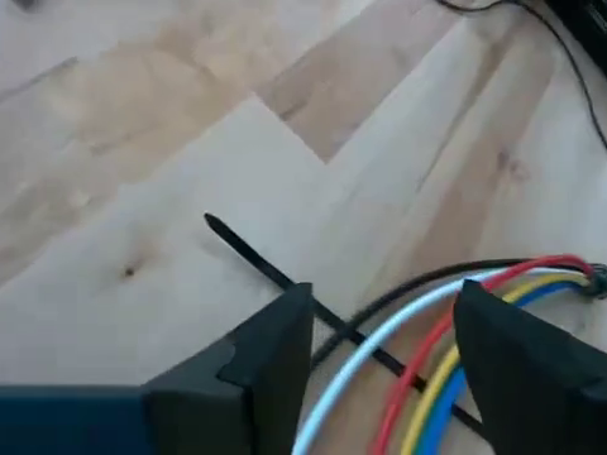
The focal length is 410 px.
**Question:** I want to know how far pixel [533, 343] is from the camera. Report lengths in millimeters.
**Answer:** approx. 67 mm

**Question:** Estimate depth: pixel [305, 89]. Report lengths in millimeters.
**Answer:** approx. 191 mm

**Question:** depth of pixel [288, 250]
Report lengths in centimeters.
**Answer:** approx. 15.9 cm

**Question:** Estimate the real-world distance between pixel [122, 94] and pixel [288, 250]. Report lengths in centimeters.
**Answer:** approx. 8.2 cm

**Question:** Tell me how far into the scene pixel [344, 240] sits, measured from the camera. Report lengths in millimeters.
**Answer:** approx. 172 mm

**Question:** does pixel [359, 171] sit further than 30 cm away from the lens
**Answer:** nope

